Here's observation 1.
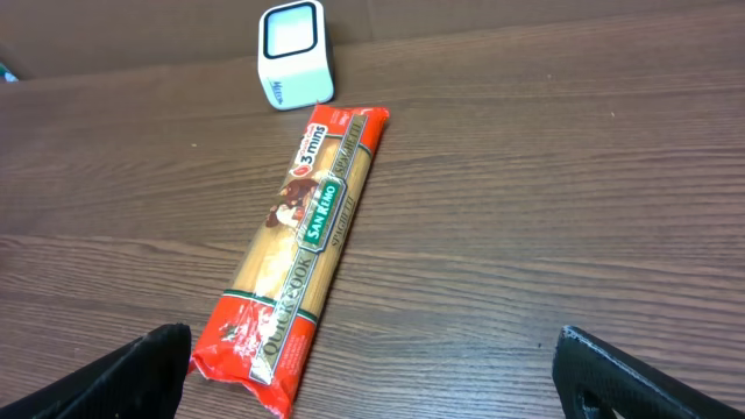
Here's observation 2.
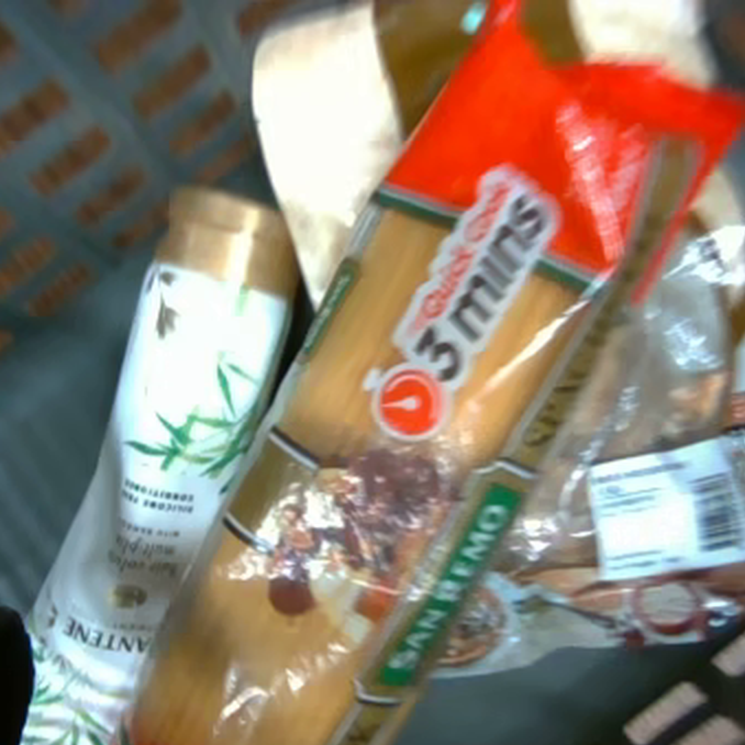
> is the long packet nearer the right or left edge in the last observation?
right
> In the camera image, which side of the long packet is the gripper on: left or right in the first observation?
right
